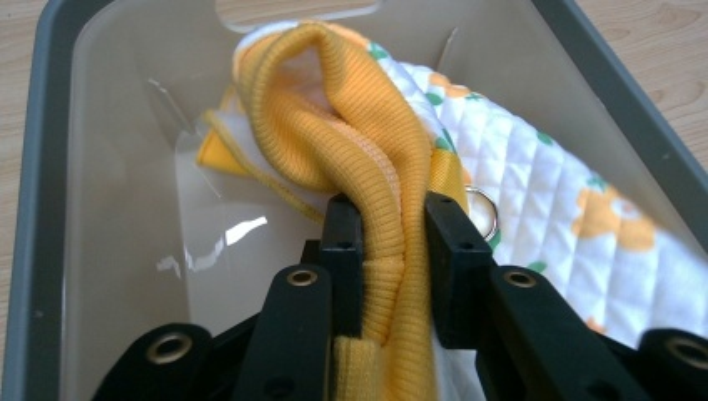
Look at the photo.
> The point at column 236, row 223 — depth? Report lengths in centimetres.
18.9 centimetres
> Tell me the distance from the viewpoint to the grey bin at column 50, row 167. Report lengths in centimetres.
11.1 centimetres
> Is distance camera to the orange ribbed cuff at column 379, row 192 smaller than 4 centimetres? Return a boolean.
false
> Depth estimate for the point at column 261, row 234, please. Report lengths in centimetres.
18.7 centimetres
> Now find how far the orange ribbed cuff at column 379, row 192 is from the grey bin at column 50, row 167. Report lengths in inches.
4.0 inches
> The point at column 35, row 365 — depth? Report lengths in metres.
0.088 metres
